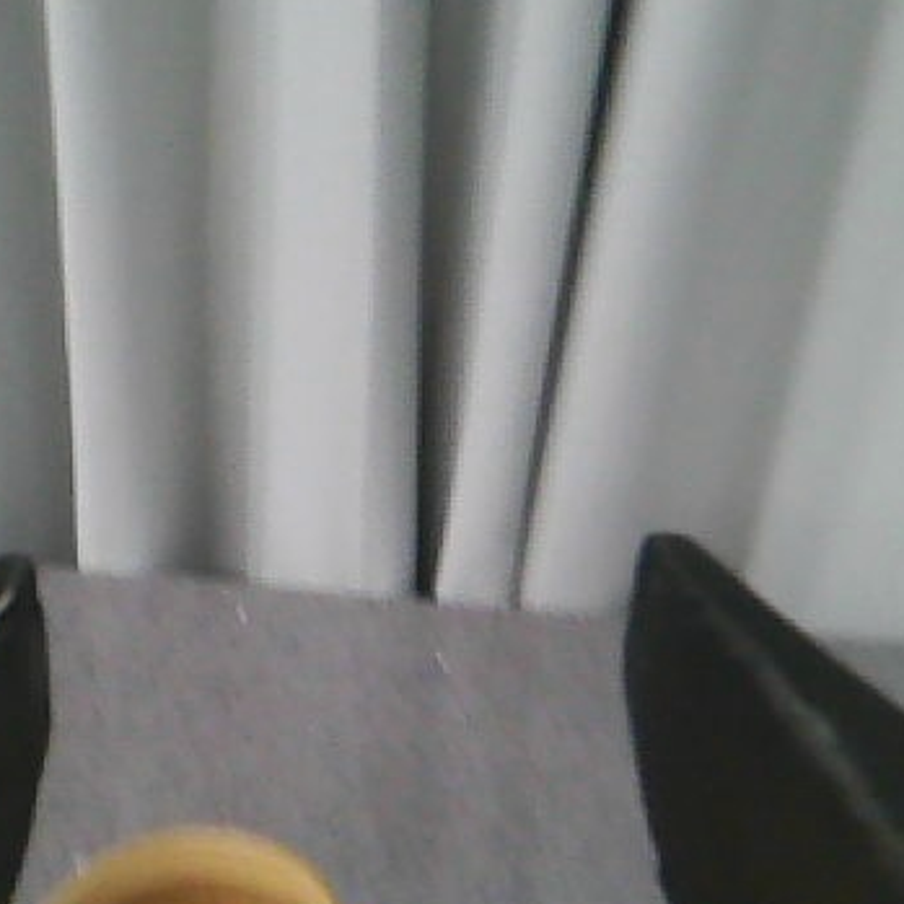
Operator: For alignment with the bamboo holder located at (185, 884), would you move the gripper left or right? Answer in JSON.
Robot: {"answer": "left"}
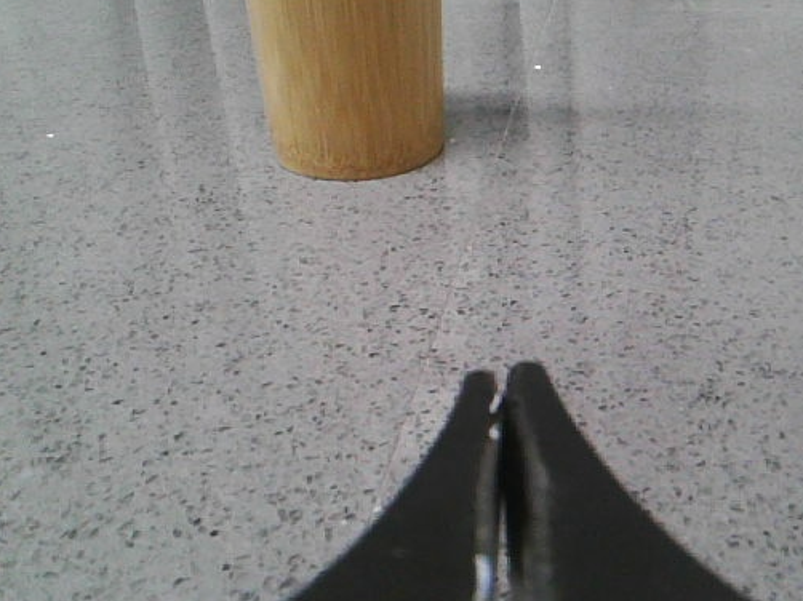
Operator: For alignment with the bamboo cylinder, would you move the gripper left or right? Answer in JSON.
Robot: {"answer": "left"}
